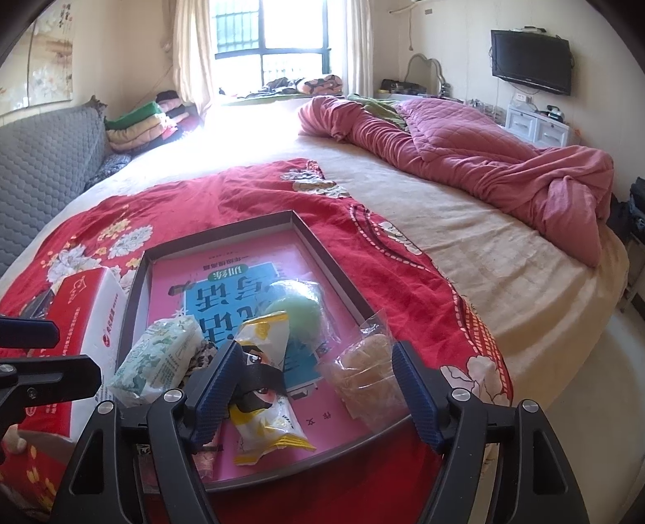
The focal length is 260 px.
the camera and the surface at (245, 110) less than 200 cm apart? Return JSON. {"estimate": false}
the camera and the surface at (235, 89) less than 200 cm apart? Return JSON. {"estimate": false}
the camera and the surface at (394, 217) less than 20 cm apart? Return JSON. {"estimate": false}
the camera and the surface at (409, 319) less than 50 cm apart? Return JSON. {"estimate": true}
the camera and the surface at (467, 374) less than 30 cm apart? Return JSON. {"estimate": true}
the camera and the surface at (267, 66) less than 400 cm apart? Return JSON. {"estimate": true}
